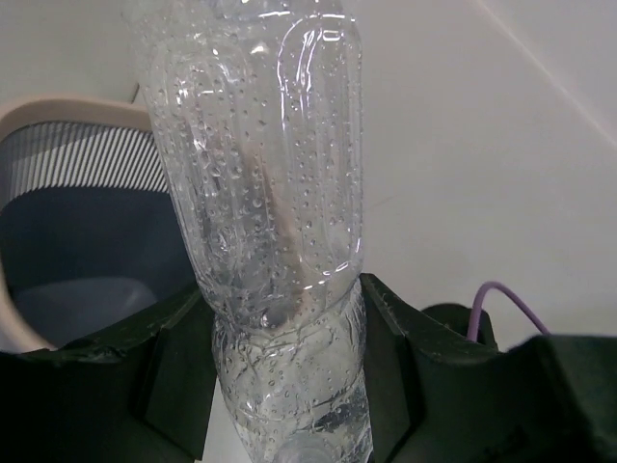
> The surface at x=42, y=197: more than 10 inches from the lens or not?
yes
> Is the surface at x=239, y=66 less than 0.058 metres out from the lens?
no
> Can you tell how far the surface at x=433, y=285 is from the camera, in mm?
roughly 688 millimetres
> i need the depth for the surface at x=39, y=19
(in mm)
roughly 494 millimetres
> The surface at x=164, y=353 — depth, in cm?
roughly 8.3 centimetres
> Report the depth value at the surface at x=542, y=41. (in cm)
roughly 46.6 centimetres
